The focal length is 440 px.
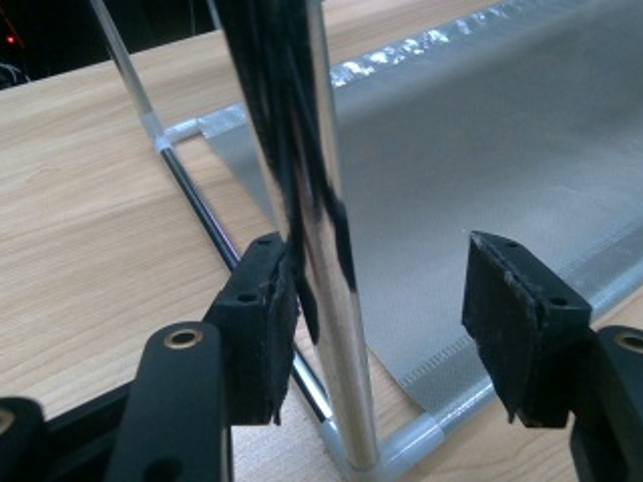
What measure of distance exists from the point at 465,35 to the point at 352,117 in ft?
0.537

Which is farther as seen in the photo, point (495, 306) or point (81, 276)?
point (81, 276)

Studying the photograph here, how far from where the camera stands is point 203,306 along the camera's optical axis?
21.0cm

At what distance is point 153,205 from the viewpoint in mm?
269

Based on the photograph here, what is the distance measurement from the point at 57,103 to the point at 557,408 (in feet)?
1.451

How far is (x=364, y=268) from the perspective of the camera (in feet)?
0.698

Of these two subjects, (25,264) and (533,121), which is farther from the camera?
(533,121)

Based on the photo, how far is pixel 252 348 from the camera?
7.3 centimetres

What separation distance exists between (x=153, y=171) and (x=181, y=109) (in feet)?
0.268

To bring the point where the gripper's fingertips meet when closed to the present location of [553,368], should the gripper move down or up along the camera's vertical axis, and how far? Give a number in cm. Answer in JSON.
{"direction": "down", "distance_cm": 1.9}

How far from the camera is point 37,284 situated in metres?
0.234

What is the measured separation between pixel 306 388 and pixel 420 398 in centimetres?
4.4

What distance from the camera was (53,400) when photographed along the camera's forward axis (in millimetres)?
185

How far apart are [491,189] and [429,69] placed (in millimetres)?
156

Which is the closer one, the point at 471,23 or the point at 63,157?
the point at 63,157

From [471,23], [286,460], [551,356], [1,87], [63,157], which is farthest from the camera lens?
[1,87]

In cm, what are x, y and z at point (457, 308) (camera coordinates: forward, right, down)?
(19.0, 6.0, 3.0)

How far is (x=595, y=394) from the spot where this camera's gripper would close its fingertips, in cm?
5.9

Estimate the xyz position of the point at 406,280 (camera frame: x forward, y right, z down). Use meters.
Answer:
(0.204, 0.040, 0.018)

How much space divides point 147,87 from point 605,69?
1.223ft

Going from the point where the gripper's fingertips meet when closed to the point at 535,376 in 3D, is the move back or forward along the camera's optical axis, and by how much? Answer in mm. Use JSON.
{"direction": "back", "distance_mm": 39}

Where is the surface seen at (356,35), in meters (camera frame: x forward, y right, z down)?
(0.417, 0.034, -0.198)

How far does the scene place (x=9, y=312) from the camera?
0.733 feet

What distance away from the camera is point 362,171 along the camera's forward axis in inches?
10.47

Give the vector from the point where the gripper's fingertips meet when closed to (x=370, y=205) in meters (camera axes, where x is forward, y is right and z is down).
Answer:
(0.133, 0.013, -0.022)

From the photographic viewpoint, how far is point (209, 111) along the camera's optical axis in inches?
13.57

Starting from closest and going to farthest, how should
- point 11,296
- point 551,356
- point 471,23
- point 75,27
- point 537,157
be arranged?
1. point 551,356
2. point 11,296
3. point 537,157
4. point 471,23
5. point 75,27
